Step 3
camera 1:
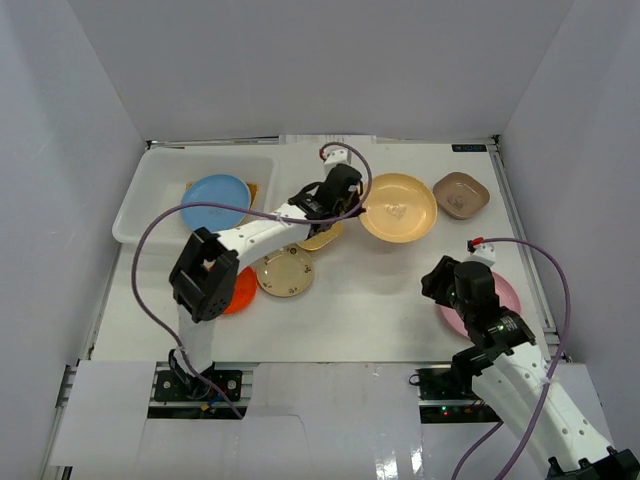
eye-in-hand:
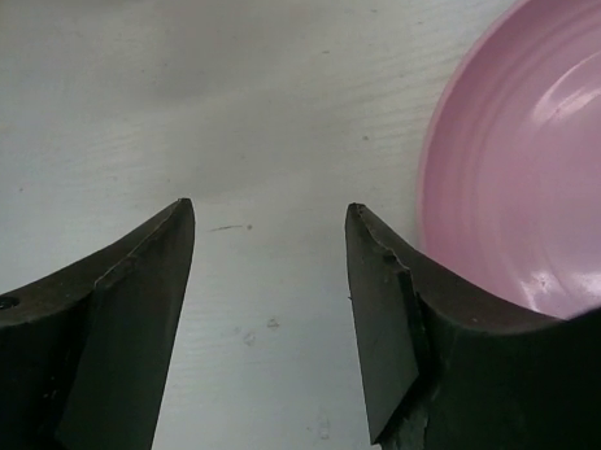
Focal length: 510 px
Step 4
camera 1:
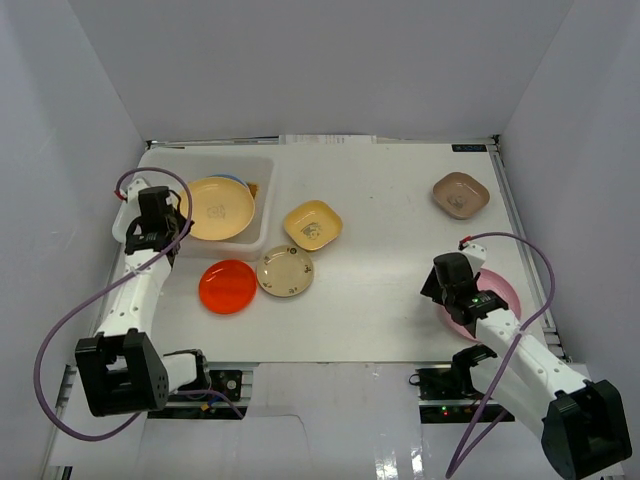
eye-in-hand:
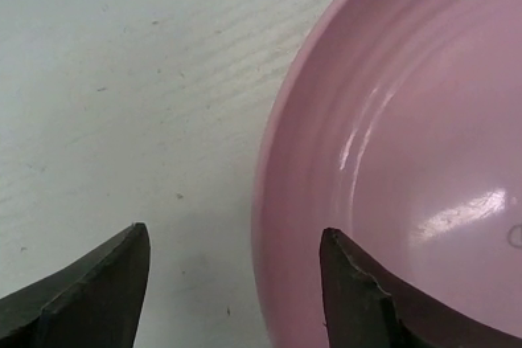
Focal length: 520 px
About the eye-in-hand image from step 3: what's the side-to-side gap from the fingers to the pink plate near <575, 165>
right by 11.8 cm

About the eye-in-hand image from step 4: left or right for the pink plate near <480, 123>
right

